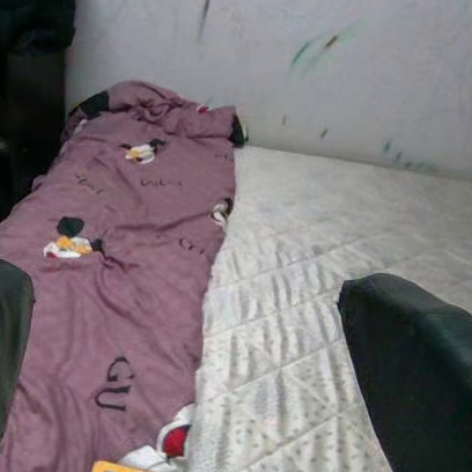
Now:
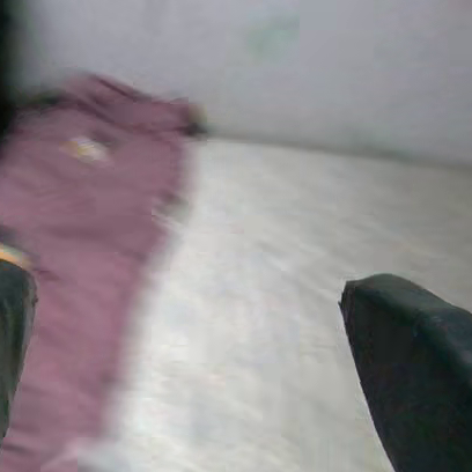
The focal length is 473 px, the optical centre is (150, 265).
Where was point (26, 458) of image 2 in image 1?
[127, 415]
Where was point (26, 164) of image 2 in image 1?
[86, 164]
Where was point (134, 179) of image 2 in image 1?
[187, 181]
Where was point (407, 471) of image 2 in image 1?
on the gripper
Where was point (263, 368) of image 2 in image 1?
[319, 352]
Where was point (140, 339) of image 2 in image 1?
[207, 323]
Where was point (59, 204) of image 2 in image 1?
[121, 201]
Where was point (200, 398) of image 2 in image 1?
[266, 375]
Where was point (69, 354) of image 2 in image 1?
[150, 332]
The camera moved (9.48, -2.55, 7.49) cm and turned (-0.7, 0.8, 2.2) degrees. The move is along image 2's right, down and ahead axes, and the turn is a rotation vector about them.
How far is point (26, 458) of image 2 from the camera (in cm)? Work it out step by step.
In image 1: (127, 415)
Lens distortion: small
Corrected for the turn = (127, 415) rotated by (0.7, -0.8, -2.2) degrees = (126, 410)
Parallax in x = 126 - 26 = 100 px
Pixels from centre = 126 - 150 = -24 px
Depth = (focal length * move right - pixels from centre * move ahead) / parallax = (473 * 9.48 - (-24) * 7.49) / 100 = (4484.04 - (-179.76)) / 100 = 4663.8 / 100 = 46.6 cm
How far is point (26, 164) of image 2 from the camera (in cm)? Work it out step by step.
In image 1: (86, 164)
Lens distortion: small
Corrected for the turn = (86, 164) rotated by (0.7, -0.8, -2.2) degrees = (75, 160)
Parallax in x = 75 - 26 = 49 px
Pixels from centre = 75 - 150 = -75 px
Depth = (focal length * move right - pixels from centre * move ahead) / parallax = (473 * 9.48 - (-75) * 7.49) / 49 = (4484.04 - (-561.75)) / 49 = 5045.79 / 49 = 103.0 cm
